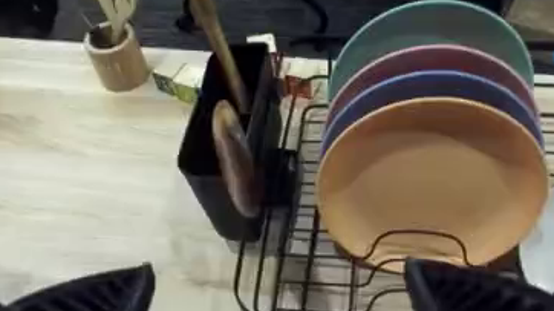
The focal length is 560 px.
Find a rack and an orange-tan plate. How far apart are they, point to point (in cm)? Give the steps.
Rack: at (328, 302), depth ~ 49.7 cm
Orange-tan plate: at (433, 167), depth ~ 44.5 cm
Difference in the image plane ~ 13.9 cm
Depth difference = 49.7 - 44.5 = 5.2 cm
Distance = sqrt(difference in the image plane**2 + depth difference**2) = sqrt(13.9**2 + 5.2**2) = 14.8 cm
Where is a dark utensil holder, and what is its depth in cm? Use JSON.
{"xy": [198, 164], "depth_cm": 46.7}
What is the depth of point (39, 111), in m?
0.67
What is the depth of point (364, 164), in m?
0.45
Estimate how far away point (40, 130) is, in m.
0.65
